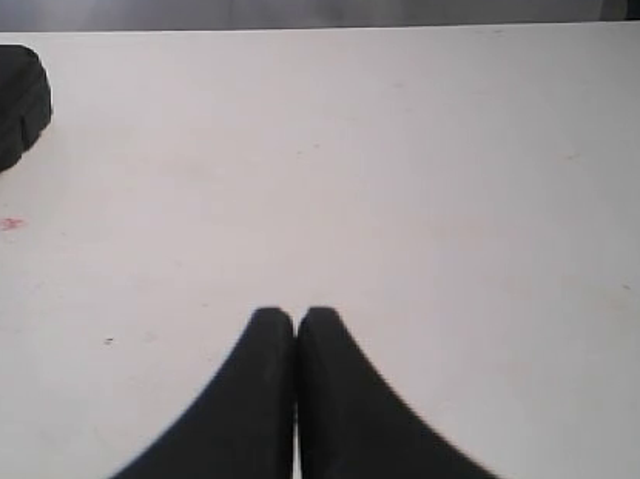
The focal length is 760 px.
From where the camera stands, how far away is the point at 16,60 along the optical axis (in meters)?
0.500

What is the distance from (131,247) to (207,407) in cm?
35.8

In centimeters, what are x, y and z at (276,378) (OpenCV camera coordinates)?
(-0.5, 1.7, 9.4)

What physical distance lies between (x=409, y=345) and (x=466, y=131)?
0.208 m

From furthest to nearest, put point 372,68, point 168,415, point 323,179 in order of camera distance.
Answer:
1. point 372,68
2. point 323,179
3. point 168,415

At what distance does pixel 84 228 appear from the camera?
0.444 meters

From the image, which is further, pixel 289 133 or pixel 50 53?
pixel 50 53

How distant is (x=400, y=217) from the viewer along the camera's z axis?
1.475 feet

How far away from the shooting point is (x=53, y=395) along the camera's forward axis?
0.347 metres

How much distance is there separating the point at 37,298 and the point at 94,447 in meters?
0.107

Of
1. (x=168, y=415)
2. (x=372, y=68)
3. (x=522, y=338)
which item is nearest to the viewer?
(x=168, y=415)

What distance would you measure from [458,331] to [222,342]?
115 millimetres

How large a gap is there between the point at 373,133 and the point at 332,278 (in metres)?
0.154

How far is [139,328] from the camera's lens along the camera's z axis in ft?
1.244

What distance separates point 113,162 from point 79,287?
124 mm

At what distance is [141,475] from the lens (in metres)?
0.071

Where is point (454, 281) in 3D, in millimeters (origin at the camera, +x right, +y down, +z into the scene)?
(70, 22, 406)

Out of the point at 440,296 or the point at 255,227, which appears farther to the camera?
the point at 255,227

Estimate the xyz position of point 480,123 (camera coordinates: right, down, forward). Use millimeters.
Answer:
(112, -81, 533)

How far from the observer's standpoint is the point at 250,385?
0.300ft

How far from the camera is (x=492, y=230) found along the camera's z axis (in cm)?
43.9

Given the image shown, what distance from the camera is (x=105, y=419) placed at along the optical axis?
336 mm

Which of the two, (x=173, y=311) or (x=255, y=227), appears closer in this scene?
(x=173, y=311)
